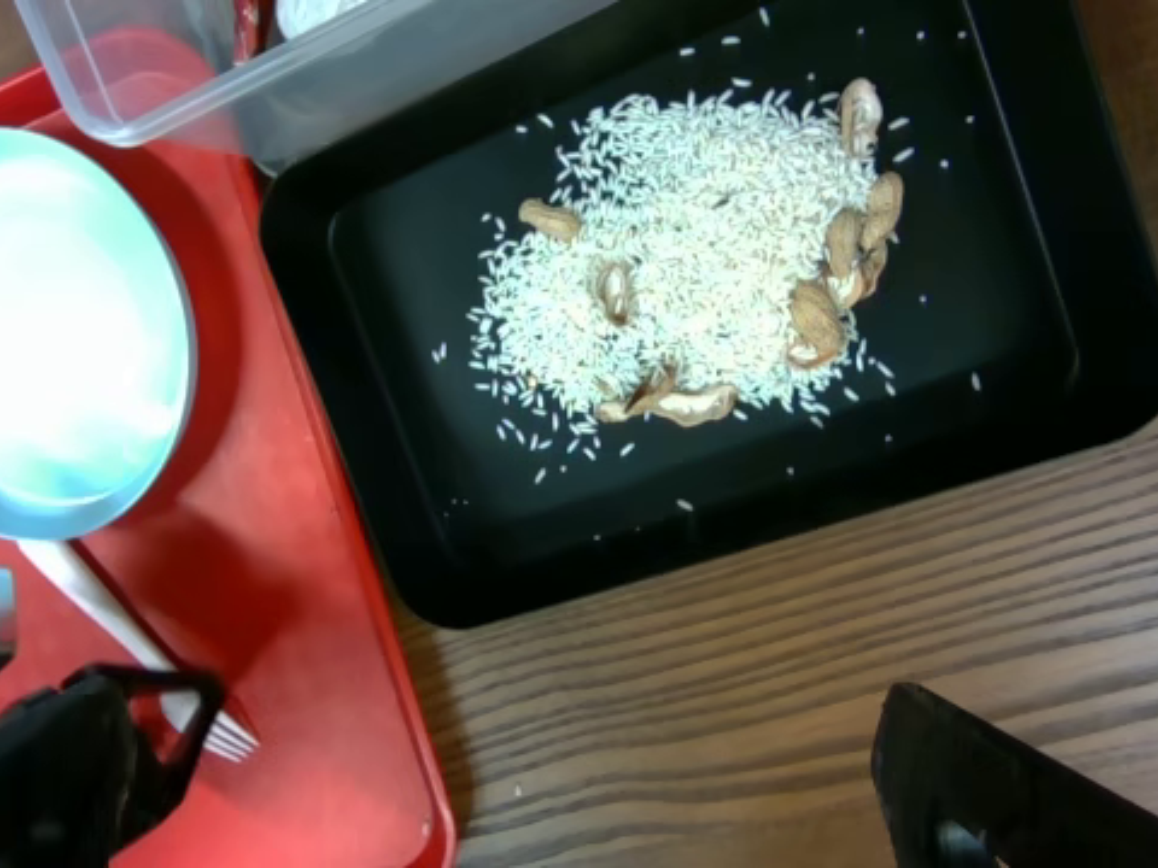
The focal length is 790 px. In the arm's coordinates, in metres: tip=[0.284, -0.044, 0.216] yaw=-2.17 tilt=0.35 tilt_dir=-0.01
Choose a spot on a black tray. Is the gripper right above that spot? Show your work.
Black tray: pixel (1043, 317)
Going straight down, the gripper lands at: (617, 444)
Error right in the image ≈ 0.147 m
Error up in the image ≈ 0.051 m
Image right, in the arm's axes = (cos(yaw), sin(yaw)) = (cos(-2.17), sin(-2.17)) = (-0.564, -0.826)
Image up, in the arm's axes = (-sin(yaw), cos(yaw)) = (0.826, -0.564)
Move = error right × image right + error up × image up = 0.147 × (-0.564, -0.826) + 0.051 × (0.826, -0.564) = (-0.041, -0.150) m
Target = tip + move = (0.284, -0.044) + (-0.041, -0.150) = (0.243, -0.194) m
Distance to move = √((-0.041)² + (-0.150)²) = 0.156 m
Lined up (within 0.02 m)? 0.156 ≥ 0.02, so no
